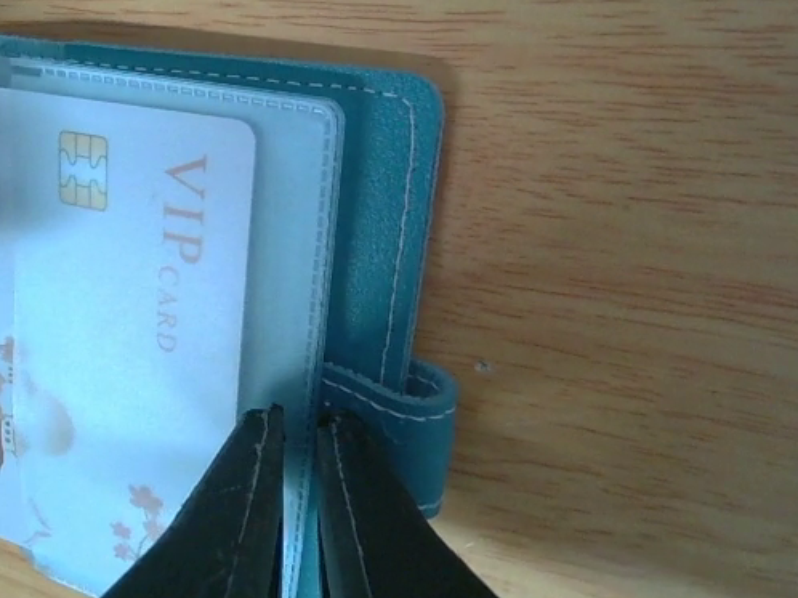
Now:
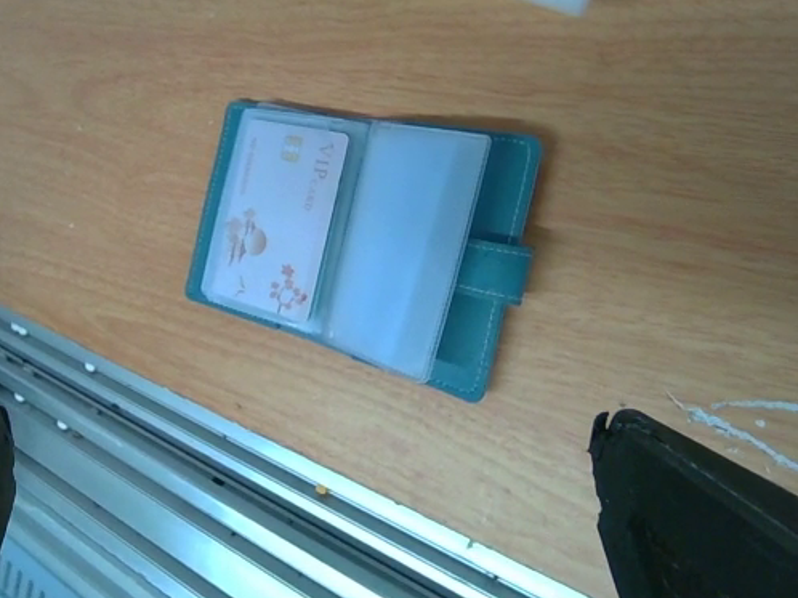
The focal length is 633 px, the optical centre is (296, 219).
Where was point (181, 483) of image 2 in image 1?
out of view
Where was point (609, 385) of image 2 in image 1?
out of view
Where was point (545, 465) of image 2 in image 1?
out of view
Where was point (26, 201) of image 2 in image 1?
out of view
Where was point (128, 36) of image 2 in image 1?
out of view
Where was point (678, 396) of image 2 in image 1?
out of view
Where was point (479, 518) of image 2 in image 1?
out of view
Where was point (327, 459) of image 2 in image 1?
out of view
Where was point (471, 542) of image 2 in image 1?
out of view
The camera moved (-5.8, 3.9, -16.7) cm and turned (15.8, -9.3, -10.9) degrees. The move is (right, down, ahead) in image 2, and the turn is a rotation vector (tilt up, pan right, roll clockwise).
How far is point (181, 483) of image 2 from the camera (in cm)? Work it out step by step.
Match in image 1: out of view, so can't triangulate
Estimated depth: about 31.9 cm
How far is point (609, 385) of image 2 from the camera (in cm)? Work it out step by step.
Match in image 1: out of view, so can't triangulate
Estimated depth: about 22.5 cm
